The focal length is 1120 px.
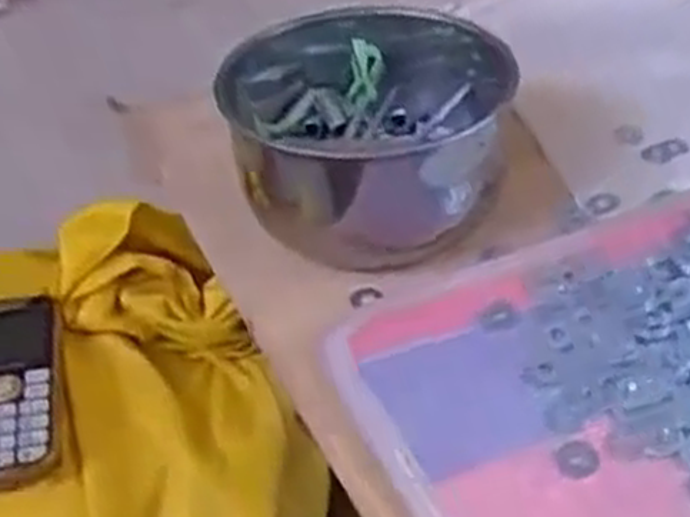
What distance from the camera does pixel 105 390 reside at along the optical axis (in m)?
0.62

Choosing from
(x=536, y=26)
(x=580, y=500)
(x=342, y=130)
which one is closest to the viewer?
(x=580, y=500)

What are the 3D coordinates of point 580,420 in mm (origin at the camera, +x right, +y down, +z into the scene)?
(109, 75, 515)

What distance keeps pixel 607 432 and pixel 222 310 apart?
0.25m

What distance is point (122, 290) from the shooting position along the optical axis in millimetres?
663

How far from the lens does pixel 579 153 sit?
700 mm

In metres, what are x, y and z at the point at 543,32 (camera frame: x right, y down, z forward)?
(0.162, -0.185, 0.905)

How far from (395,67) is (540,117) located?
0.320 ft

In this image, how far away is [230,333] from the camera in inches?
26.11

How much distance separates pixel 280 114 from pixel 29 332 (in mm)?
189

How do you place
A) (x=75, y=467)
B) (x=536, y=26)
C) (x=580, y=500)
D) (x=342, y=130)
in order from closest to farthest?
(x=580, y=500), (x=75, y=467), (x=342, y=130), (x=536, y=26)

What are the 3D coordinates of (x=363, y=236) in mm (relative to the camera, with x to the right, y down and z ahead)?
(10, -12, 587)

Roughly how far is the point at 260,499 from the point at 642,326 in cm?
21.6

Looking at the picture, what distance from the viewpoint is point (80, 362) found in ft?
2.10

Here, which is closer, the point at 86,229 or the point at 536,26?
the point at 86,229

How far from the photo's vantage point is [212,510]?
0.59 metres

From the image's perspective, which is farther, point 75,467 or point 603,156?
point 603,156

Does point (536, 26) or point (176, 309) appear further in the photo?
point (536, 26)

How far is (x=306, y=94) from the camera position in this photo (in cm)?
67.1

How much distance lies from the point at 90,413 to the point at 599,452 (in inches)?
10.86

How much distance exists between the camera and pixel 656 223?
64.6 cm

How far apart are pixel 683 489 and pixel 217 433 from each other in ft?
0.88

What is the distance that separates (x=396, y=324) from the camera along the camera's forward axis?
22.98 inches
